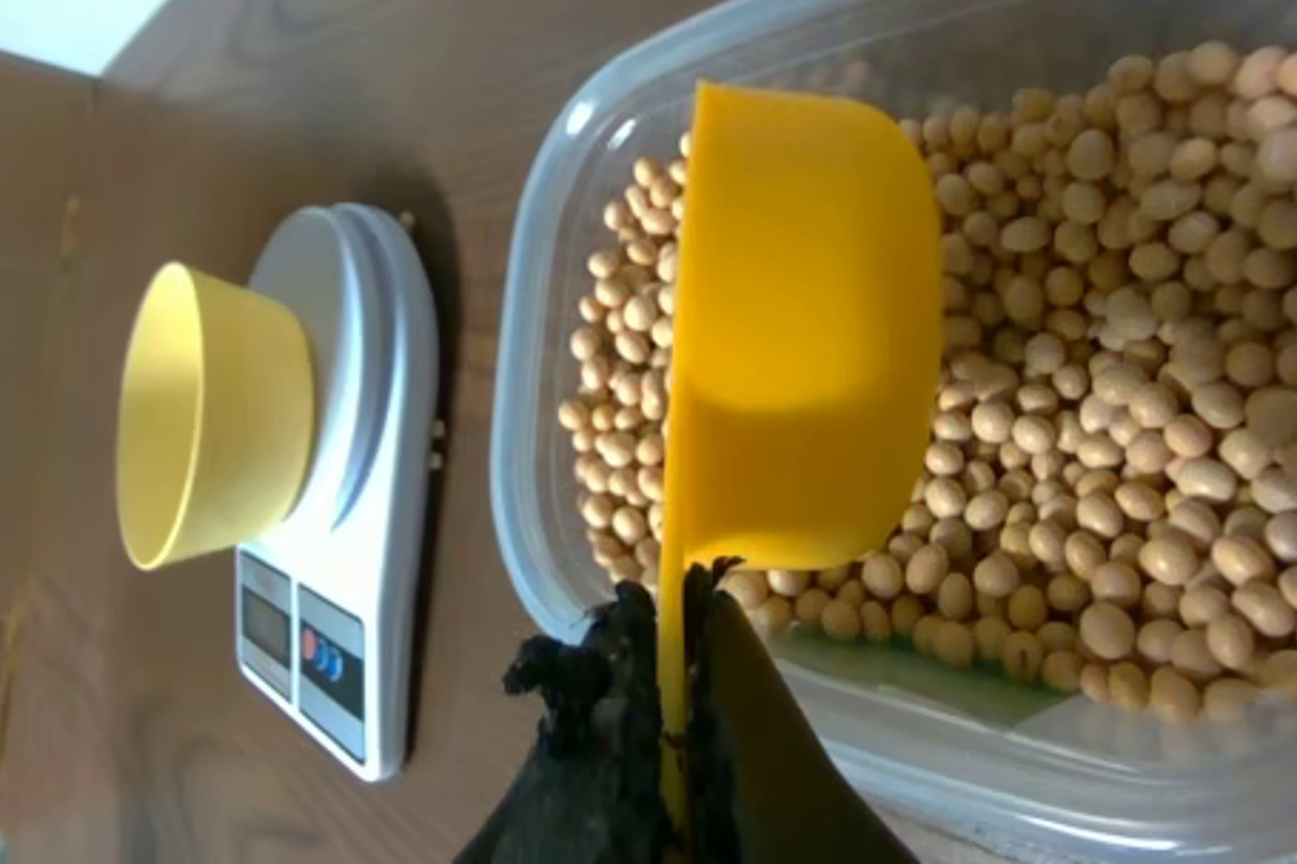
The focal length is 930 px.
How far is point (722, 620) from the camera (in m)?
0.08
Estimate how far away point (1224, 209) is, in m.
0.13
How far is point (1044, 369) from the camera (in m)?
0.14
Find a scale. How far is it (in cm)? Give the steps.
Position in the image: (323, 611)
Opposite edges: (325, 749), (349, 205)
Span in pixels = sqrt((349 - 325)**2 + (749 - 205)**2) = 545 px
Real span ~ 21.9 cm
Distance = focal length * real span / span in pixels = 930 * 21.9 / 545 = 37.4 cm
